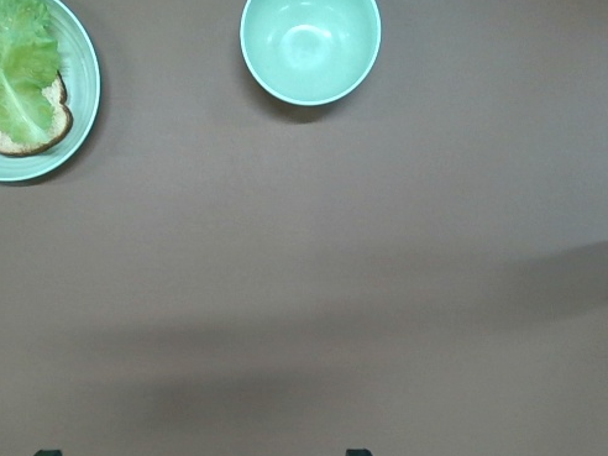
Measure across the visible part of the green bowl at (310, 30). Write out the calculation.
True span ~ 13.3 cm
Edges: (241, 41), (380, 41)
Apparent span = 380 - 241 = 139 px
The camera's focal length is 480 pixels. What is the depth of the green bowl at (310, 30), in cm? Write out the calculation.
Distance = focal length * true span / apparent span = 480 * 13.3 / 139 = 45.9 cm
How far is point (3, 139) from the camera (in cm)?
49.2
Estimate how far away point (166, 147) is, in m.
0.519
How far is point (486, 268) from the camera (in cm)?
54.4
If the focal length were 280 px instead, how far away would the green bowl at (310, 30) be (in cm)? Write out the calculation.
Distance = focal length * true span / apparent span = 280 * 13.3 / 139 = 26.8 cm
